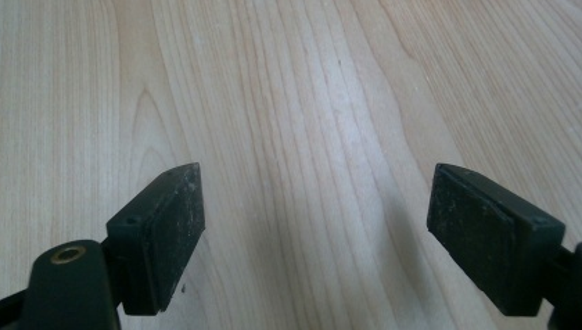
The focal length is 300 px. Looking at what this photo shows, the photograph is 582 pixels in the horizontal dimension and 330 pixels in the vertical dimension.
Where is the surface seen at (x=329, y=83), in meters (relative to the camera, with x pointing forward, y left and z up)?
(0.142, -0.018, 0.038)

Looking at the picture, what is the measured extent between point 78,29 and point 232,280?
154mm

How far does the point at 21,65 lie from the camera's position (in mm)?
154

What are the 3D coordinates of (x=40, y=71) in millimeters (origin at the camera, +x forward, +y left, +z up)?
(152, 127, 48)

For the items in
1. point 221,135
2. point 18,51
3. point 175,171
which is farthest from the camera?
point 18,51

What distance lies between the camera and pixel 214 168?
131mm

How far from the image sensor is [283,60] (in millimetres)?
147

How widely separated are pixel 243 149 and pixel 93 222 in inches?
2.75

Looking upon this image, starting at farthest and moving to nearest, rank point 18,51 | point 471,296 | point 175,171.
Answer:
point 18,51 → point 471,296 → point 175,171

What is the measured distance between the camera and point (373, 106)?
0.137 metres

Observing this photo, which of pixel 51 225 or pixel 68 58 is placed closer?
pixel 51 225

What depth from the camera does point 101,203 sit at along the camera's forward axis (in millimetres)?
129

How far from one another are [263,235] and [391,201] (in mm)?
54

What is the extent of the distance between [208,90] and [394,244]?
0.107 meters

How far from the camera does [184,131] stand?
0.138m

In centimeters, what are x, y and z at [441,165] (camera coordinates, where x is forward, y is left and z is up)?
(8.9, -4.5, 0.0)

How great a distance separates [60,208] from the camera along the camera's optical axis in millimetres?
129

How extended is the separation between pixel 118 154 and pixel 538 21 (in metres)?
0.211

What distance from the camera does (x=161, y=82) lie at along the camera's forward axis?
147mm

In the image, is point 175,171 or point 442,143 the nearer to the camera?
point 175,171

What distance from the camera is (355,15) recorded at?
153 mm

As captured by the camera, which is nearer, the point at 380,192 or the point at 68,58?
the point at 380,192

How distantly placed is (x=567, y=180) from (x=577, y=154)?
13 millimetres
